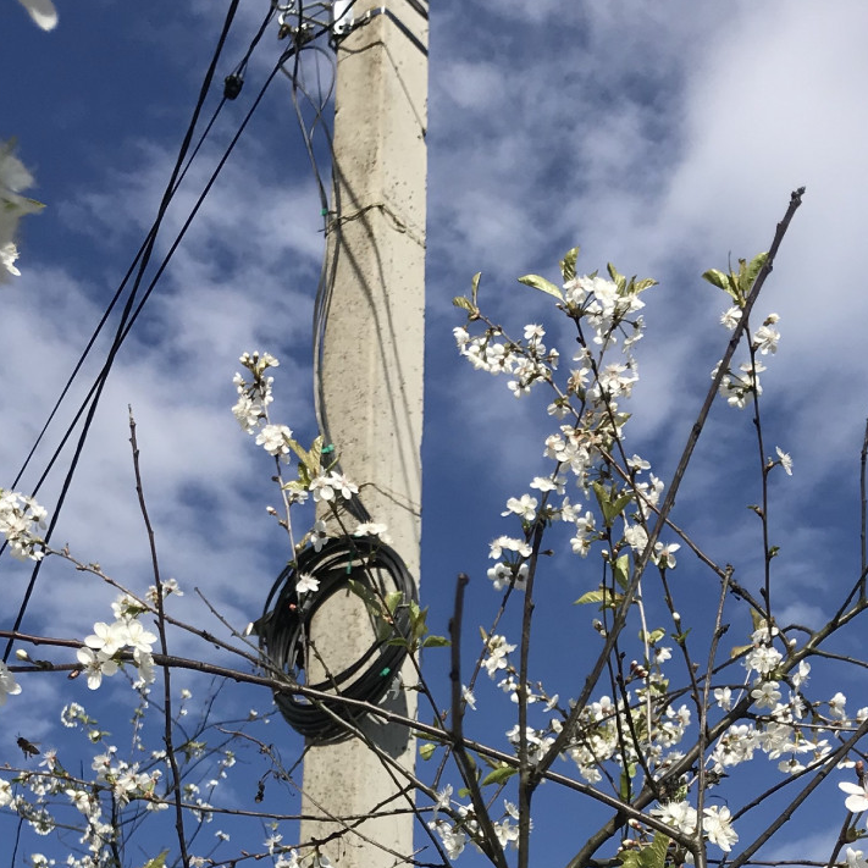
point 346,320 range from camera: 10.1 feet
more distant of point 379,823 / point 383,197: Point 383,197
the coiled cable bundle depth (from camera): 9.7 feet
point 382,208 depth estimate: 10.4 feet
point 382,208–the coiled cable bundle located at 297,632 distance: 3.1 feet
